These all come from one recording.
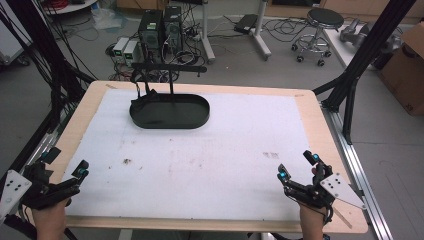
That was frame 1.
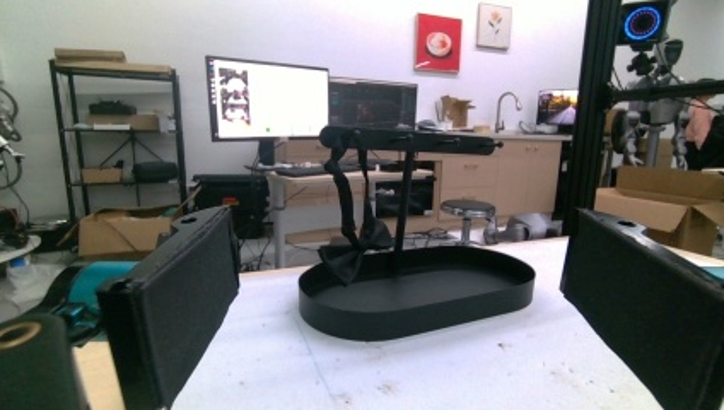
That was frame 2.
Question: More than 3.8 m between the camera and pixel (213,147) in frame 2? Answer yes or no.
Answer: No

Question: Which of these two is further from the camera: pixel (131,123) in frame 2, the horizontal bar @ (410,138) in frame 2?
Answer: Pixel (131,123) in frame 2

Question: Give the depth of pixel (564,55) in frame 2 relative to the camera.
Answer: Around 3.84 m

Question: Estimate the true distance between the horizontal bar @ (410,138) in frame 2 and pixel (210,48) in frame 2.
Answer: Around 2.85 m

